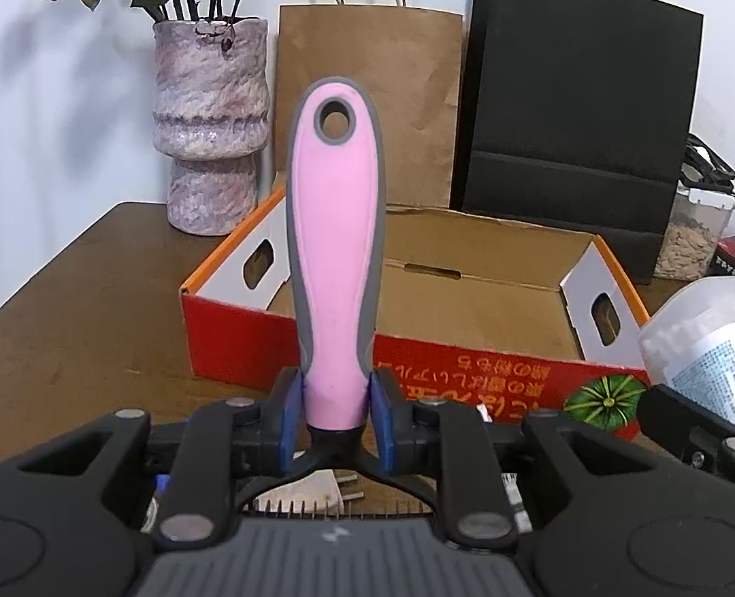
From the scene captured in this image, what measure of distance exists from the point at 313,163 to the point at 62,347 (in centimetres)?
31.6

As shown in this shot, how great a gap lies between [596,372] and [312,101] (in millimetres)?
239

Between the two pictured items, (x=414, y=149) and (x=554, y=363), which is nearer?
(x=554, y=363)

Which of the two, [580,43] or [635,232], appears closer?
[580,43]

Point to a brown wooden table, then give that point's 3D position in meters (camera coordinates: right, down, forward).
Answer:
(67, 330), at (-0.245, 0.031, 0.366)

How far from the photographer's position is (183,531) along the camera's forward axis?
5.9 centimetres

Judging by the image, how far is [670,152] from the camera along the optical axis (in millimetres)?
465

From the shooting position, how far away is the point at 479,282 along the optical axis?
50.4 centimetres

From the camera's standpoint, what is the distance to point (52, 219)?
2.161 feet

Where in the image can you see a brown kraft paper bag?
[380, 95]

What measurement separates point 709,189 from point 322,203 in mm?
545

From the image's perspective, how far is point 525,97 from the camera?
0.455m

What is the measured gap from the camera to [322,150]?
13.8 cm

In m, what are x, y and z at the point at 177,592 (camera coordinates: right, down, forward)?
(-0.021, 0.034, 0.048)

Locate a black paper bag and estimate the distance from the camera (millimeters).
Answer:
[579, 106], 456 millimeters

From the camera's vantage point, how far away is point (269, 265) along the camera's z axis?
0.443 meters

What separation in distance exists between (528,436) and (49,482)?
0.280 ft

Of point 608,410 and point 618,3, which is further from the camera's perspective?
point 618,3

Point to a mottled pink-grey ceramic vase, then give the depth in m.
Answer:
[211,126], 0.466 m

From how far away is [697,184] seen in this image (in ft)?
1.571

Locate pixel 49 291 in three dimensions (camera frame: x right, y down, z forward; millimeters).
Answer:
(-297, -1, 409)
